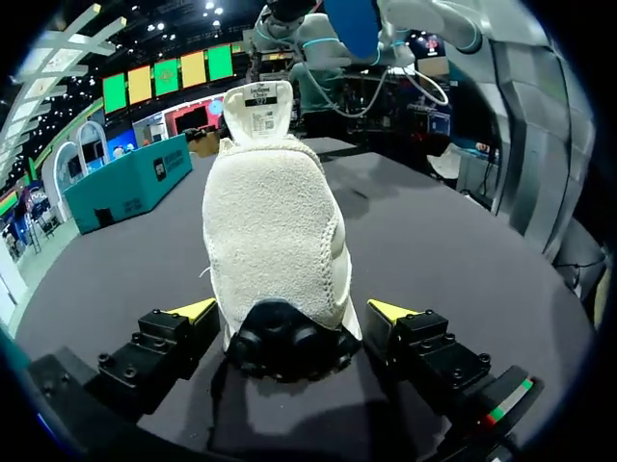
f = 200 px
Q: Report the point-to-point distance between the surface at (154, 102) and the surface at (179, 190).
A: 5708 millimetres
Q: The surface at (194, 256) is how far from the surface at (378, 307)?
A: 206 millimetres
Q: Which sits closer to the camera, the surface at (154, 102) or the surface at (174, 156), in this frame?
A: the surface at (174, 156)
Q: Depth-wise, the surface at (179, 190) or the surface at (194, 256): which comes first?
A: the surface at (194, 256)
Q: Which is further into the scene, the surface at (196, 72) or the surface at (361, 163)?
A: the surface at (196, 72)
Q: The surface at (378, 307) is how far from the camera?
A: 93 millimetres
